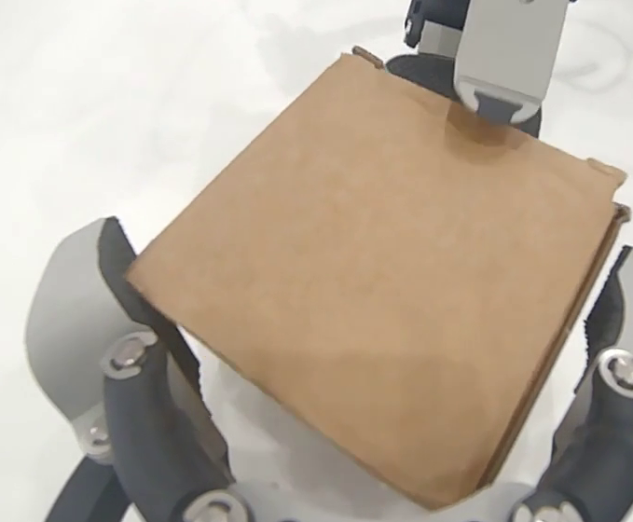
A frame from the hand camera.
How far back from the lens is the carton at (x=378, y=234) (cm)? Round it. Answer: 10 centimetres
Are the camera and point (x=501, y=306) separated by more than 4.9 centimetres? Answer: Yep
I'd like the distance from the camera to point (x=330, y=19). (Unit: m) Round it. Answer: 0.25 metres
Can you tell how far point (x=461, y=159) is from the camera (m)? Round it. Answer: 0.10 metres
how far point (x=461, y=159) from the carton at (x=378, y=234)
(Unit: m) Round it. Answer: 0.03 metres
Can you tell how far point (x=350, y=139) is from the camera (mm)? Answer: 107 millimetres
